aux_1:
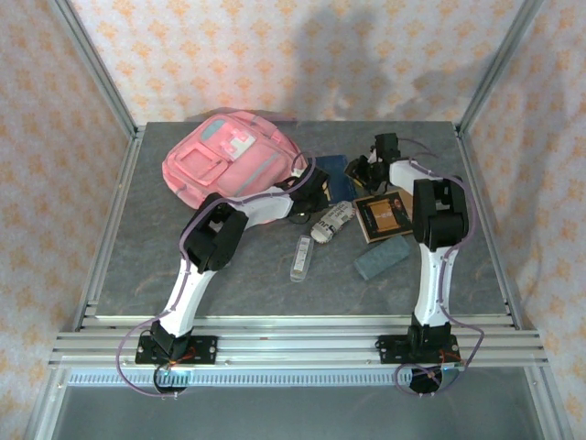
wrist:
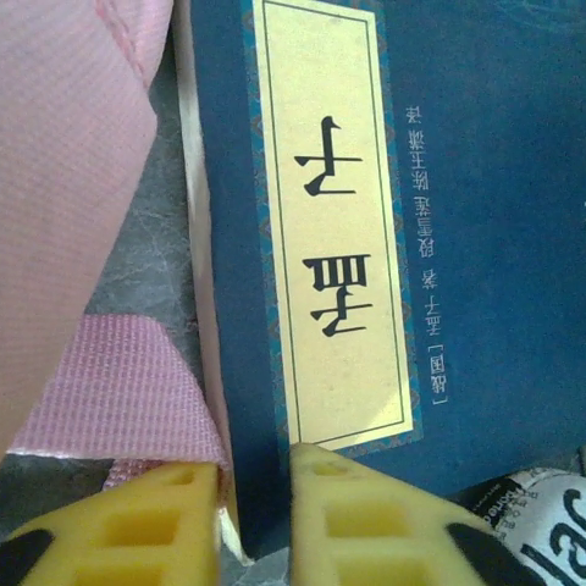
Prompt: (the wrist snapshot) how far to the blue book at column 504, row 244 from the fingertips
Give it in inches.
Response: 3.2

